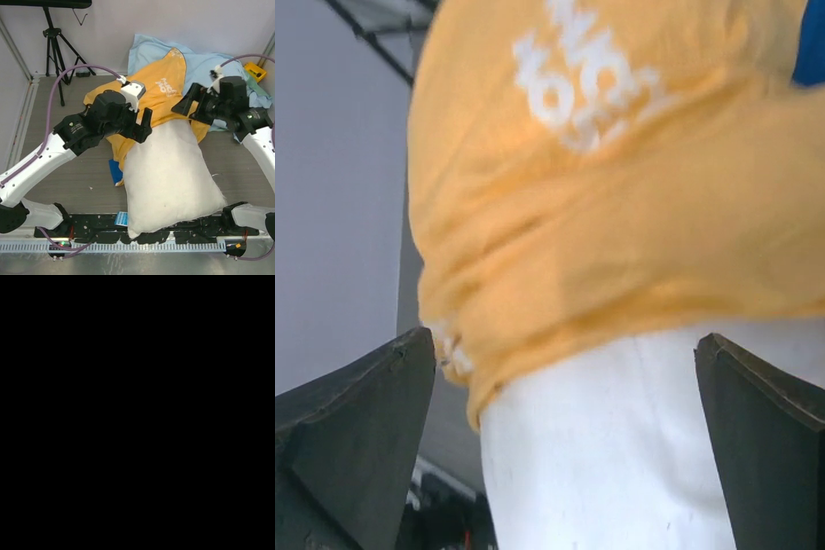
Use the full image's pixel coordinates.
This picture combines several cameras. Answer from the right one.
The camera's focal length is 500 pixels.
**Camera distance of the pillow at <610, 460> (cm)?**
Around 26.2 centimetres.

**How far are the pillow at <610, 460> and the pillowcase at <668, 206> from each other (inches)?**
~5.4 inches

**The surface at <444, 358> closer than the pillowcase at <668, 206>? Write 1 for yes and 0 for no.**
0

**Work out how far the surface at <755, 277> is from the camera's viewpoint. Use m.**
It's 0.221 metres away.

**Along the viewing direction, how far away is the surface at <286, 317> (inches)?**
Its depth is about 31.6 inches.

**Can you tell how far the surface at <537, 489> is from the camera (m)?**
Close to 0.299 metres.

